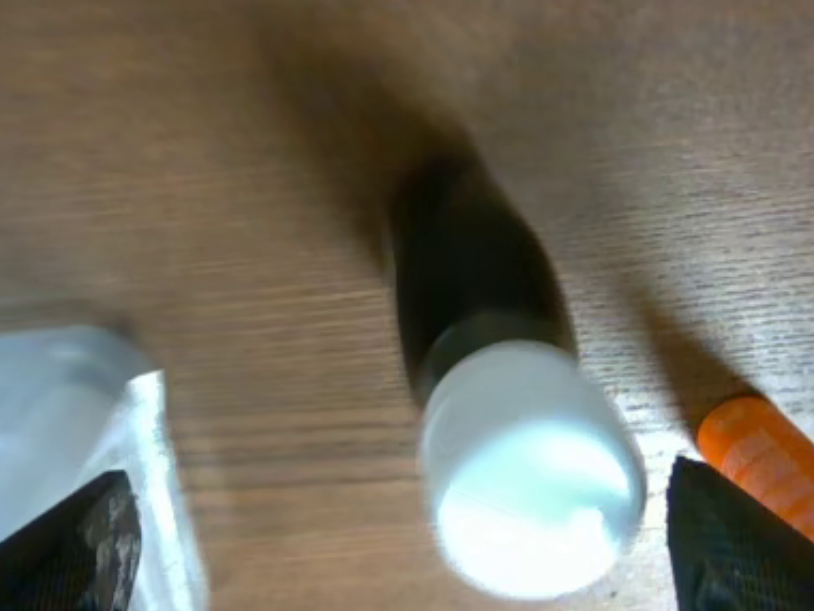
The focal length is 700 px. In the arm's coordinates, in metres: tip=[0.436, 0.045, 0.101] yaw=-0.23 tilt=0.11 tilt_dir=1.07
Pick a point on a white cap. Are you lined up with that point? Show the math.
White cap: pixel (532, 462)
Where the gripper would land: (365, 256)
Gap right in the picture ~ 0.021 m
Gap up in the picture ~ 0.009 m (measured in the arm's xy plane; from this camera angle, the point appears below the landing spot)
Picture right, in the arm's axes = (cos(yaw), sin(yaw)) = (cos(-0.23), sin(-0.23)) = (0.974, -0.228)
Picture up, in the arm's axes = (-sin(yaw), cos(yaw)) = (0.228, 0.974)
Move = gap right * picture right + gap up * picture up = 0.021 * (0.974, -0.228) + 0.009 * (0.228, 0.974) = (0.023, 0.004) m
Goal = tip + move = (0.436, 0.045) + (0.023, 0.004) = (0.459, 0.049) m
Length of the move = sqrt(0.023**2 + 0.004**2) = 0.023 m
Lined up (within 0.02 m)? 0.023 >= 0.02, so no
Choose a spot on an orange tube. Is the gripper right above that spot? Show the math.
Orange tube: pixel (759, 451)
Where the gripper would land: (365, 256)
Gap right in the picture ~ 0.110 m
Gap up in the picture ~ -0.050 m
Picture right, in the arm's axes = (cos(yaw), sin(yaw)) = (cos(-0.23), sin(-0.23)) = (0.974, -0.228)
Picture up, in the arm's axes = (-sin(yaw), cos(yaw)) = (0.228, 0.974)
Move = gap right * picture right + gap up * picture up = 0.110 * (0.974, -0.228) + (-0.050) * (0.228, 0.974) = (0.096, -0.074) m
Goal = tip + move = (0.436, 0.045) + (0.096, -0.074) = (0.532, -0.029) m
Length of the move = sqrt(0.096**2 + (-0.074)**2) = 0.121 m
Lined up (within 0.02 m)? 0.121 >= 0.02, so no
